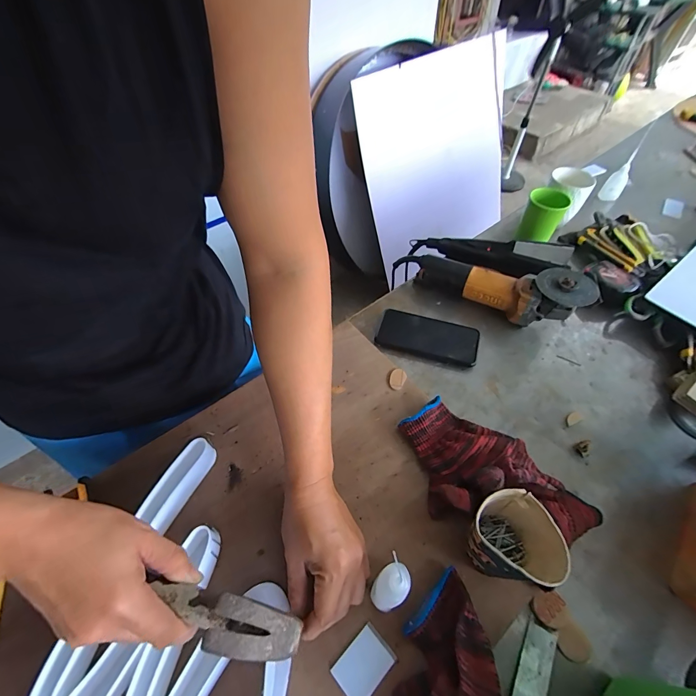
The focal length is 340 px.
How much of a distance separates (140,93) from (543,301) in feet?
1.82

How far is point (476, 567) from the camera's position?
377 mm

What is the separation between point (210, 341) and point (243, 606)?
0.32 m

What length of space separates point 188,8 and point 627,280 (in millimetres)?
730

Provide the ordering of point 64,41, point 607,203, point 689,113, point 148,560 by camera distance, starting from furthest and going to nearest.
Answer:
point 689,113
point 607,203
point 148,560
point 64,41

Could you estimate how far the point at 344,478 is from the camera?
1.434 ft

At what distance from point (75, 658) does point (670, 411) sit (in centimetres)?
77.8

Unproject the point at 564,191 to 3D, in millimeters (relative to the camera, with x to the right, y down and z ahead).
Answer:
(416, -301, 661)

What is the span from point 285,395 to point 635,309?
61.1 centimetres

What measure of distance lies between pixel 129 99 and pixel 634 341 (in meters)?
0.74

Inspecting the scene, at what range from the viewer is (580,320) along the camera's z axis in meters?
0.61

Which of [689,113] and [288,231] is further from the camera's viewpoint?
[689,113]

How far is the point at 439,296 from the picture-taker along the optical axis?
0.64 m

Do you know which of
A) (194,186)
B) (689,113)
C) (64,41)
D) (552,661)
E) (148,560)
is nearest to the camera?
(64,41)

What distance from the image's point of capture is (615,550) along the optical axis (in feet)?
1.32

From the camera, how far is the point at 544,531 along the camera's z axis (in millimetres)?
332

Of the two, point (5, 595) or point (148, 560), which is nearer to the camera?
point (148, 560)

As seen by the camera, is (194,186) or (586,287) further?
(586,287)

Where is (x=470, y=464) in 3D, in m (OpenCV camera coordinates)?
(0.149, 0.142, 0.420)

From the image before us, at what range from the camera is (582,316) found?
613 millimetres

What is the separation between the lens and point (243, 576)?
14.68 inches

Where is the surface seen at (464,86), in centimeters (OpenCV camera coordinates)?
(52.7, -118.1, 155.9)

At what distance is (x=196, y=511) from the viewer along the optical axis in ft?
1.34
